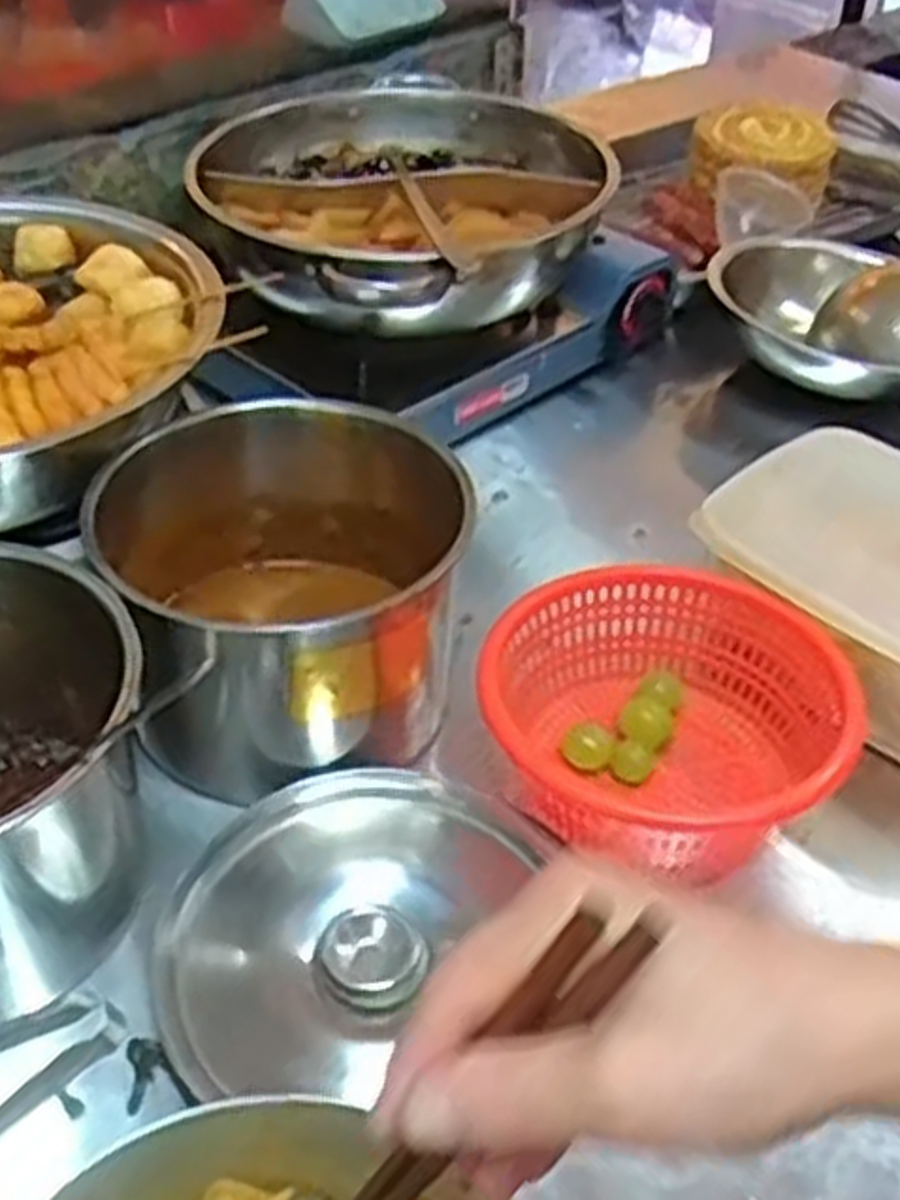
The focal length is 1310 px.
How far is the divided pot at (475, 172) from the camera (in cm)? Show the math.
Endpoints: (183, 183), (620, 183)
True size ≈ 31.0 cm
Size in the image = 620 − 183 = 437 px
Depth = focal length × true size ÷ size in the image = 1310 × 31.0 ÷ 437 = 92.9 cm
